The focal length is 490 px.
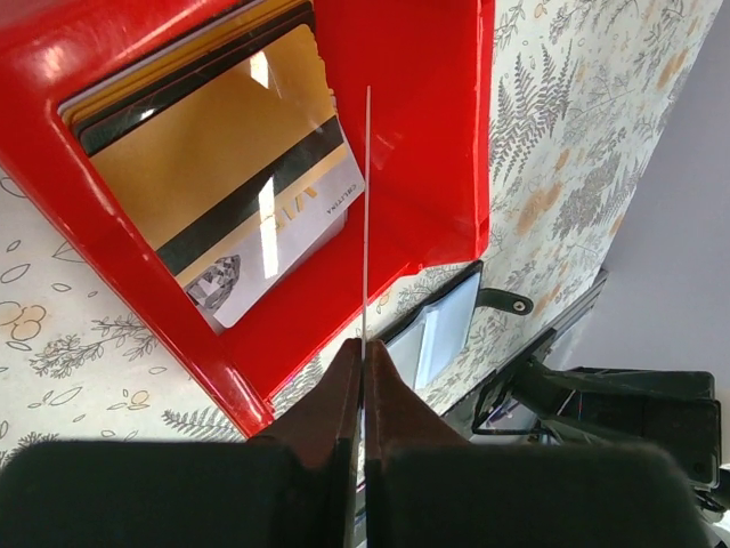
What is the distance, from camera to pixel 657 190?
2.475 feet

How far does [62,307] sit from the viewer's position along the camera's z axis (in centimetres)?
16.7

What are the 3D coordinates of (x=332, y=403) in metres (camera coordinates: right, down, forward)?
(-0.006, 0.023, 0.089)

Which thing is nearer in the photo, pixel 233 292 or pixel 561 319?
pixel 233 292

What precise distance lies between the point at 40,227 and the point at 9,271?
16mm

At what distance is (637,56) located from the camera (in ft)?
1.503

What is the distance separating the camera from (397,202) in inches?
8.48

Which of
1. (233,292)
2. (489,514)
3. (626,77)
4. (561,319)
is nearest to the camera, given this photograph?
(489,514)

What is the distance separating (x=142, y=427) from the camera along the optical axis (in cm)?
22.1

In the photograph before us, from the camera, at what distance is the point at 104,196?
0.263ft

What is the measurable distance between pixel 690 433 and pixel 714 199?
0.483 m

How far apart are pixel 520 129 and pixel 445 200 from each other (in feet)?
0.645

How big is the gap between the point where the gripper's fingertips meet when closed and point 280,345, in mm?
75

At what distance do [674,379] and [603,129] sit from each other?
0.252 meters

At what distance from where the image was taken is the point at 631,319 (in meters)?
0.864

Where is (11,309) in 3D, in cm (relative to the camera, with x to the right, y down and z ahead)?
(-11.2, 1.1, 15.5)

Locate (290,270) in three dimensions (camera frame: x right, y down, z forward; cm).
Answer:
(-3.5, -0.2, 23.2)

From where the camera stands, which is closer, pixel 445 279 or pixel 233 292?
pixel 233 292

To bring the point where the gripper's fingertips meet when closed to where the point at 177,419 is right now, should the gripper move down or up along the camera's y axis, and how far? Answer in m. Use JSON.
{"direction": "down", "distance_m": 0.050}

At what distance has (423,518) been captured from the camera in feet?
0.101

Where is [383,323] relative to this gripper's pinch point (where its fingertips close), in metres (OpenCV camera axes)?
(0.014, 0.014, 0.193)

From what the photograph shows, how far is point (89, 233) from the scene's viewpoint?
3.22 inches

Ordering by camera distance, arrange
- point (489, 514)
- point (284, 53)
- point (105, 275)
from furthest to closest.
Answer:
point (284, 53)
point (105, 275)
point (489, 514)

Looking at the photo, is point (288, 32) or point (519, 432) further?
point (519, 432)

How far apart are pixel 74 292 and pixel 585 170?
19.13 inches

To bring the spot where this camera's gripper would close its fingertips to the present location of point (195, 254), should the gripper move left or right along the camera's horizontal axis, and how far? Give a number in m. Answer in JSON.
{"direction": "left", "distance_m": 0.057}

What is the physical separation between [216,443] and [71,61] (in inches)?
2.46
